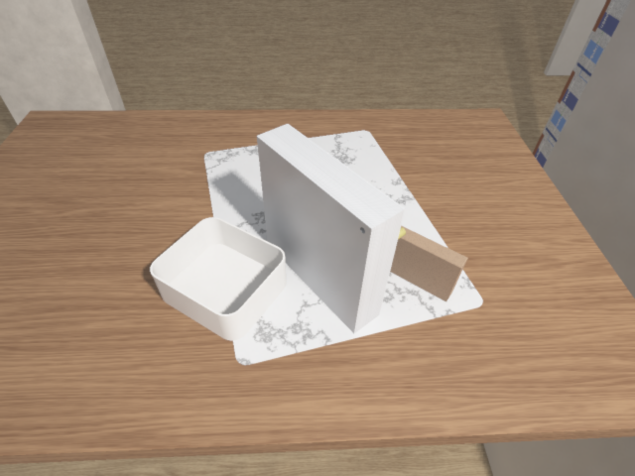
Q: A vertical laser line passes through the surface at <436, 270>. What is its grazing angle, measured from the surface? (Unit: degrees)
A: 0
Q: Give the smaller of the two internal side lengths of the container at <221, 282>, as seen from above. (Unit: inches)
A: 4.0
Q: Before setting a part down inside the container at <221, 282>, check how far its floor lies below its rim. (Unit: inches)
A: 1.8
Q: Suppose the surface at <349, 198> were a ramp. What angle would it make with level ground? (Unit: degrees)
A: 0
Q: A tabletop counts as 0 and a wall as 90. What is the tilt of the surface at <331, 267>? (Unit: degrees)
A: 90
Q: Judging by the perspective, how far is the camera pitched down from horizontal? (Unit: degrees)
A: 47
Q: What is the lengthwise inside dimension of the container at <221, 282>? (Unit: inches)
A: 4.6
